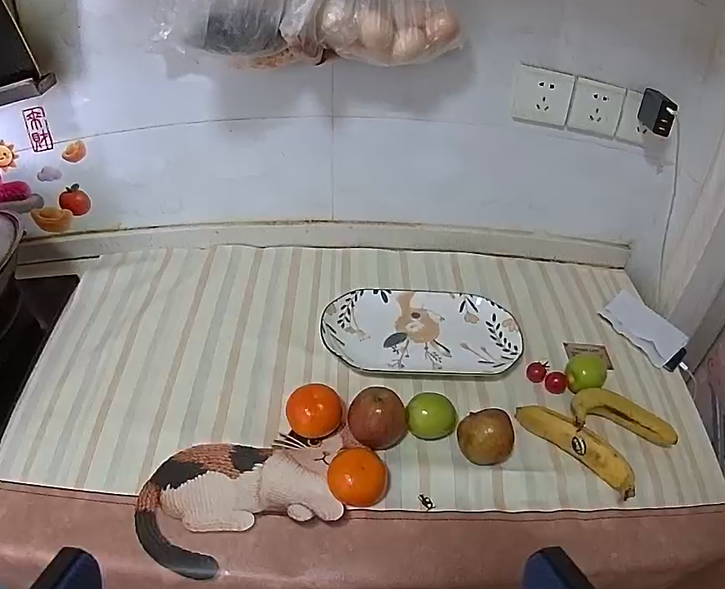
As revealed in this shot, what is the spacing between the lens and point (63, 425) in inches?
22.26

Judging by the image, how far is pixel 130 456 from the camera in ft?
1.767

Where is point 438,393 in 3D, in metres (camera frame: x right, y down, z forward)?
(0.090, 0.113, 0.583)

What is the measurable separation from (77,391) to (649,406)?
2.646ft

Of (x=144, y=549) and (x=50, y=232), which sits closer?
(x=144, y=549)

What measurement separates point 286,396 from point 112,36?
22.65 inches

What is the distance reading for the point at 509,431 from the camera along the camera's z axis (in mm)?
543

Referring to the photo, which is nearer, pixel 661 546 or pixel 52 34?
pixel 661 546

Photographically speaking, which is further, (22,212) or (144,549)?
(22,212)

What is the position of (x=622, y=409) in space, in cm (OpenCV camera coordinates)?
(34.9, 13.5, 60.6)

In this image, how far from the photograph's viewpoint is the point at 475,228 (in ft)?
2.836

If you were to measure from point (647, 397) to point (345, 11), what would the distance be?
25.66 inches

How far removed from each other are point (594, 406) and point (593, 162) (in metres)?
0.414

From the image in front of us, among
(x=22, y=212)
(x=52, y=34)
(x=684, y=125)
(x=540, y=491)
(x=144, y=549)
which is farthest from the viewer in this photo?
(x=22, y=212)

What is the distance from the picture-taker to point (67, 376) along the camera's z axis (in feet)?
2.060

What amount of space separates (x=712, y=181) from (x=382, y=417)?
2.118 ft

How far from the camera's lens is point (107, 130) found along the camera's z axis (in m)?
0.712

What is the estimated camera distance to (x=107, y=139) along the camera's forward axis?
722 millimetres

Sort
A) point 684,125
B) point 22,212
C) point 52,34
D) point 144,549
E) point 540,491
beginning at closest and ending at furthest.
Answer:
point 144,549
point 540,491
point 52,34
point 684,125
point 22,212

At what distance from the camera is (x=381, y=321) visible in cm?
72.5

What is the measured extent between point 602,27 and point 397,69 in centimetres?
31.6

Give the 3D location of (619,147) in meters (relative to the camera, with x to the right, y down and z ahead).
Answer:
(0.425, -0.263, 0.754)

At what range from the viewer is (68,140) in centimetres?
71.1
